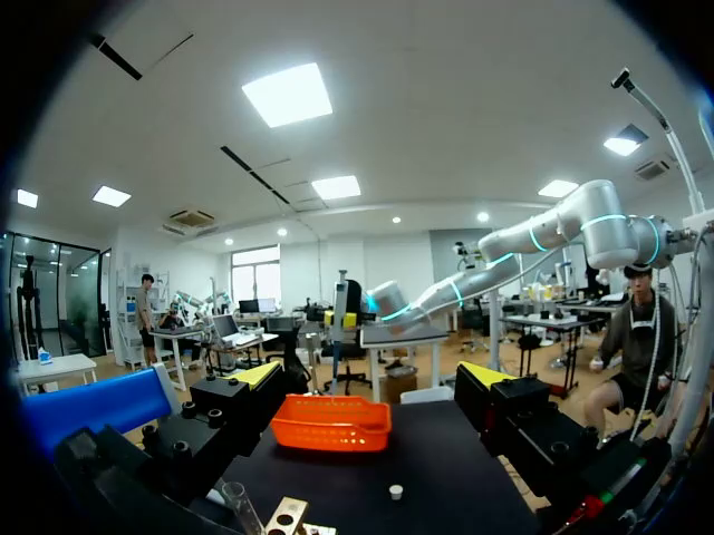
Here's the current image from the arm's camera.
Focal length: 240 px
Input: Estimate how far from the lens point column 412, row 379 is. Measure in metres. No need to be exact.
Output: 2.23 metres.
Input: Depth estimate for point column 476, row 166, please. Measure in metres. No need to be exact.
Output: 2.65 metres.
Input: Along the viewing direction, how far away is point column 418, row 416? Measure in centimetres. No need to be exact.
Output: 59 centimetres.
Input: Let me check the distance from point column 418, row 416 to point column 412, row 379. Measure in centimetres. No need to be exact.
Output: 178 centimetres.
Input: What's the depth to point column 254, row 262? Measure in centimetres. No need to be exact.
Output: 539 centimetres.
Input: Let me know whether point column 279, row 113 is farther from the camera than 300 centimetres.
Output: No.
